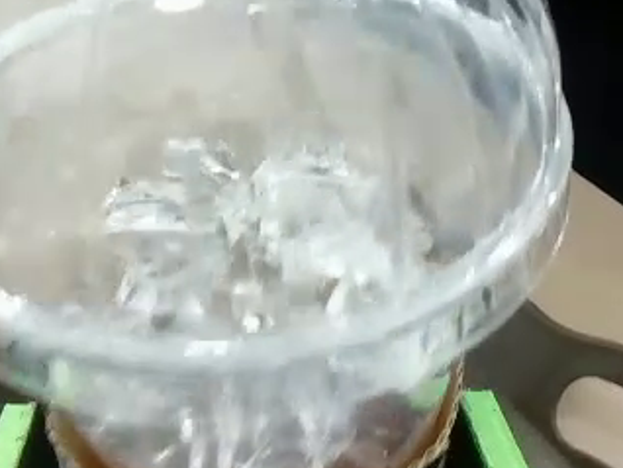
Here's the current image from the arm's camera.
Depth reading at point column 549, row 347 (inches)? Just the number.

8.7

Please tell me the depth of point column 494, row 431 as seen from the camera. [inches] Just the number.

4.4

Which sits closer to the camera, point column 6, row 87 or point column 584, row 461, in this frame?

point column 6, row 87

Roughly how far is point column 479, row 418 from point column 6, row 87 in the actual scene (inches)? Just the number.

3.5

Say which is nearer to the lens: point column 559, row 333 or point column 479, row 418.

point column 479, row 418

How far does point column 618, row 314 lie from the point of view of this shot (inches)? Just the number.

10.2

